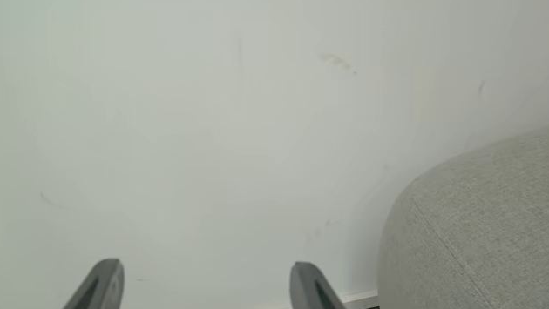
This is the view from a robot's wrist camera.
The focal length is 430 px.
the surface at (411,153) observed depth = 60.6 centimeters
the surface at (365,74) camera range = 56.4 centimeters
the surface at (320,92) or the surface at (521,150) in front = The surface at (521,150)
how much farther the surface at (78,117) is than the surface at (489,273) = 23.9 centimeters
